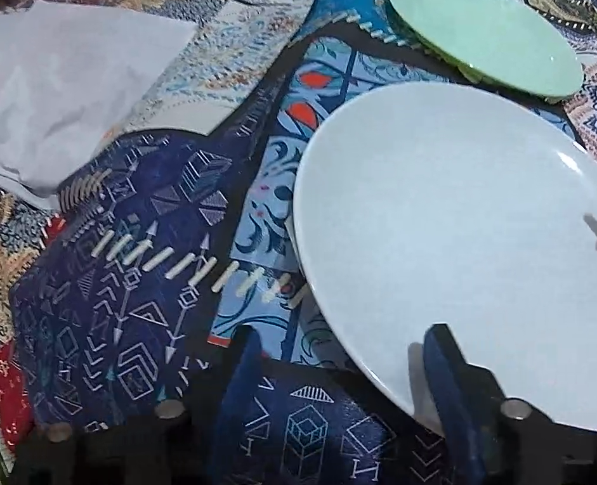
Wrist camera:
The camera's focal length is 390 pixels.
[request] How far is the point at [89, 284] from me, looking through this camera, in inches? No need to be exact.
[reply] About 6 inches.
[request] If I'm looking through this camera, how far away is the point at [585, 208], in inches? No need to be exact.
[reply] About 6 inches.
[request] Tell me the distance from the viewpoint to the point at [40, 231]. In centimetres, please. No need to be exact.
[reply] About 28 centimetres.
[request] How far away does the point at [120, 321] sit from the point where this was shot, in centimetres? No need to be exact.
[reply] About 14 centimetres.
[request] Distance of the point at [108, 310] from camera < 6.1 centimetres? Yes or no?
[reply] No.
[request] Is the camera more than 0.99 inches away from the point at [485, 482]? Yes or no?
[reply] Yes.
